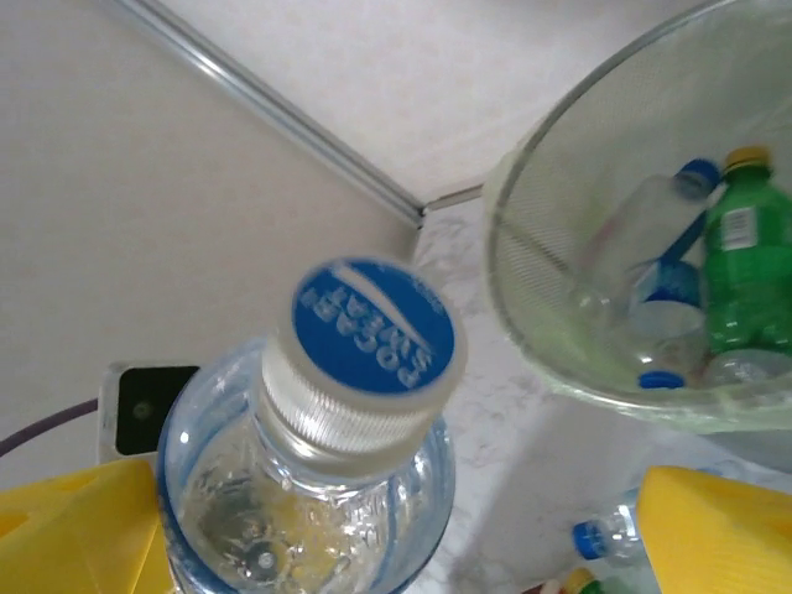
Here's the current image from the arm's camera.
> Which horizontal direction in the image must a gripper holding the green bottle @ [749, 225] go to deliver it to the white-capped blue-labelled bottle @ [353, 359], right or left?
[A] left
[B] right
[A] left
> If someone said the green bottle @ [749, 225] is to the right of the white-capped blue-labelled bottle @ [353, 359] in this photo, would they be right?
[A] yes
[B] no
[A] yes
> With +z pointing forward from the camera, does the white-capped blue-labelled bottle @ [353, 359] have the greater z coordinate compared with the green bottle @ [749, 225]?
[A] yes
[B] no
[B] no
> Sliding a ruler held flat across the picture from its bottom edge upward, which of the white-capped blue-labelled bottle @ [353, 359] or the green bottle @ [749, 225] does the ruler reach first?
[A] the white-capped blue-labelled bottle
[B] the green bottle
[A] the white-capped blue-labelled bottle
